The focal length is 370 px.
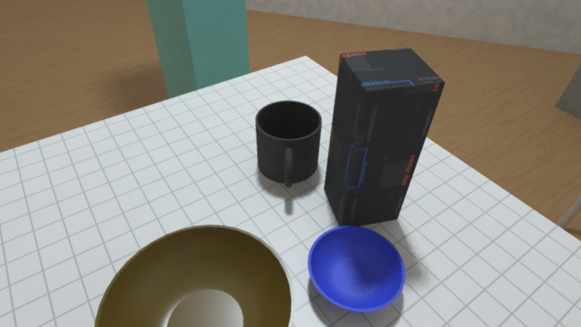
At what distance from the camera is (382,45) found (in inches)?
98.40

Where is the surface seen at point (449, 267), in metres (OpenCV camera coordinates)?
(0.180, 0.117, 0.419)

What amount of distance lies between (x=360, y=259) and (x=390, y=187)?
88 mm

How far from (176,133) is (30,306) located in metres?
0.29

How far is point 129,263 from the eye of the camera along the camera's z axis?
0.36m

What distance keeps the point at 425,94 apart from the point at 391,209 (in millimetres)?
164

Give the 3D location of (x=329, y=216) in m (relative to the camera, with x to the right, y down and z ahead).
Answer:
(0.049, 0.067, 0.468)

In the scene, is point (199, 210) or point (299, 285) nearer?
point (299, 285)

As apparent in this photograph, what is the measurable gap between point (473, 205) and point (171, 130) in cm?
45.3

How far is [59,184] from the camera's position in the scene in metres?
0.50

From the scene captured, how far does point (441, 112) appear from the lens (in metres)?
1.95

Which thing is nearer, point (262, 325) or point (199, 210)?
point (262, 325)

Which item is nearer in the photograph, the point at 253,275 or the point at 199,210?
the point at 253,275

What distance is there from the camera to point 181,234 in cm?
38.8

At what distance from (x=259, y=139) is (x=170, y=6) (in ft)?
3.13

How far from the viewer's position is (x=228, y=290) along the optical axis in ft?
1.27

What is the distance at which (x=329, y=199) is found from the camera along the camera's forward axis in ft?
1.57

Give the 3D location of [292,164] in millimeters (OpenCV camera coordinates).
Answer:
(2, 1, 447)

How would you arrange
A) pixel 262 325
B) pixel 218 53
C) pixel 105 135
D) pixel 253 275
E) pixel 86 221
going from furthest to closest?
pixel 218 53 > pixel 105 135 > pixel 86 221 > pixel 253 275 > pixel 262 325

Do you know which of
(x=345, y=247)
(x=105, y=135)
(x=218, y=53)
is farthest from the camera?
(x=218, y=53)

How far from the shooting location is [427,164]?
54.2cm

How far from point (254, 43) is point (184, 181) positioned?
215.0 centimetres

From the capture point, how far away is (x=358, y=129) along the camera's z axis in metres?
0.35
